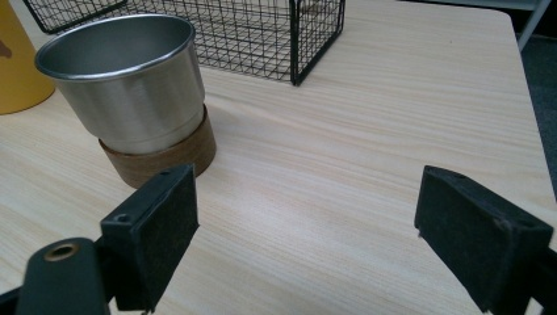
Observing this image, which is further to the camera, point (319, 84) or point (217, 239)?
point (319, 84)

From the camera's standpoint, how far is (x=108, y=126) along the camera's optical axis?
14.6cm

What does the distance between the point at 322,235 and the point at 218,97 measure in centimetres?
16.1

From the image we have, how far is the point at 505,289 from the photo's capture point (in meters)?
0.06

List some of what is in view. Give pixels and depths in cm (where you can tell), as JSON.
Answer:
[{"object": "yellow cup", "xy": [16, 64], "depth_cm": 23.8}, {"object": "black wire basket", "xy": [296, 40]}, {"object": "steel cup", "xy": [128, 84], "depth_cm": 12.9}]

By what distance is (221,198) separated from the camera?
17.7 centimetres

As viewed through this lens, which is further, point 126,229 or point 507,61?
point 507,61

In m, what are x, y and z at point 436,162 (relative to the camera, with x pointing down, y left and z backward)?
(0.003, -0.106, -0.191)

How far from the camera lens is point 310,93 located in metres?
0.26

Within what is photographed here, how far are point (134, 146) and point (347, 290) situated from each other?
134 mm

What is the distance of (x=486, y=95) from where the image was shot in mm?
244

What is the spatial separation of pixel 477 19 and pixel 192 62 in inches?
15.70

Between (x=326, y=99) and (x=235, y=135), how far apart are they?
8.8 centimetres

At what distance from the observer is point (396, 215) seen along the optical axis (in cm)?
16.3

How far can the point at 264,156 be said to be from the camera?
0.20 m

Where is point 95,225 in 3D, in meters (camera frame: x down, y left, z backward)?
(0.040, 0.108, -0.167)

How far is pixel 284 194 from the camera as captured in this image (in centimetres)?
17.7

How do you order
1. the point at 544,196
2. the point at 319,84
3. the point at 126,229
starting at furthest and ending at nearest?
the point at 319,84, the point at 544,196, the point at 126,229
